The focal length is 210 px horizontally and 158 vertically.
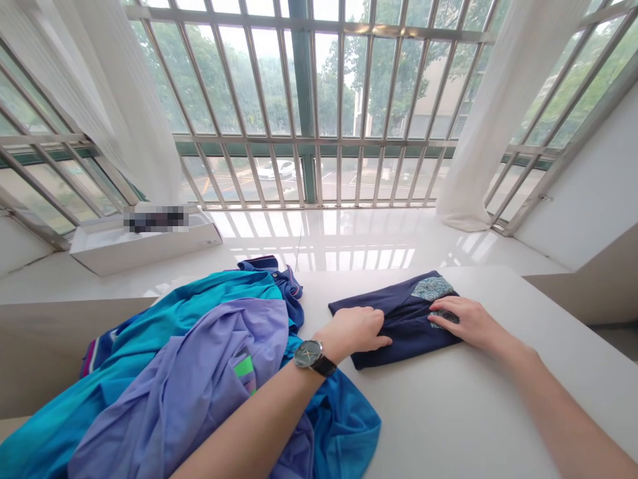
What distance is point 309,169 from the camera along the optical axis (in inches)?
41.67

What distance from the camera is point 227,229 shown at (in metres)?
1.339

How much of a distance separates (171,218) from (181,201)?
0.279 metres

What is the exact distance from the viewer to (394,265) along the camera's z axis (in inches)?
60.73

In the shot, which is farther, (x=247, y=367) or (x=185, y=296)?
(x=185, y=296)

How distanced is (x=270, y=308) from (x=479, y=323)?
36.8 centimetres

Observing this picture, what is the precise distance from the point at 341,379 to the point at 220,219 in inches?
47.00

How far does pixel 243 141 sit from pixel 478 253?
1.347 m

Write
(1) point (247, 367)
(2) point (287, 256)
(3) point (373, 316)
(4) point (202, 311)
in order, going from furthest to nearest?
(2) point (287, 256)
(4) point (202, 311)
(3) point (373, 316)
(1) point (247, 367)

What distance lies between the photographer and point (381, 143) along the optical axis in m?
0.890

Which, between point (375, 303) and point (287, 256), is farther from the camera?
point (287, 256)

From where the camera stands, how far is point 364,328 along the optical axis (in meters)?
0.300

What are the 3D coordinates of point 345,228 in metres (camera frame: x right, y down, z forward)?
(0.173, -0.093, 1.281)

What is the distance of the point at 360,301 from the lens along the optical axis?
45.1cm

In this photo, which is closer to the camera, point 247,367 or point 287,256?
point 247,367

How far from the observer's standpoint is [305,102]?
2.714 ft

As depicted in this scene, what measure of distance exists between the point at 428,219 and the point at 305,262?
0.939 meters

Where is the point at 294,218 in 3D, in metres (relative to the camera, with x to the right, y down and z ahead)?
(-0.131, -0.163, 1.227)

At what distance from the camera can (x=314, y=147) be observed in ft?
3.114

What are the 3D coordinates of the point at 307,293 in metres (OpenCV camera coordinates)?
(-0.092, 0.681, 2.001)

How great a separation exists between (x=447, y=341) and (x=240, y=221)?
3.975 ft

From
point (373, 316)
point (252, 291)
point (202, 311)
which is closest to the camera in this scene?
point (373, 316)

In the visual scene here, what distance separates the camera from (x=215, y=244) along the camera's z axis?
86.6 centimetres
